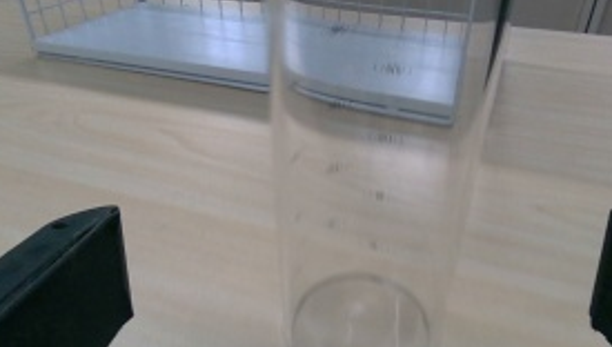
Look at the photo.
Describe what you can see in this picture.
A tall, clear, empty cylindrical container with faint markings on its side stands on a light wood-grain surface. Behind it is a pale, flat-bottomed rack or basket with thin wire sides. Dark gripper jaws show at the left and right edges of the view.
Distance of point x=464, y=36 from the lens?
10.4 cm
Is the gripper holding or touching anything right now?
No, the gripper doesn't appear to be holding or touching anything.
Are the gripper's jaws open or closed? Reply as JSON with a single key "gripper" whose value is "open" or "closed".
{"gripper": "open"}
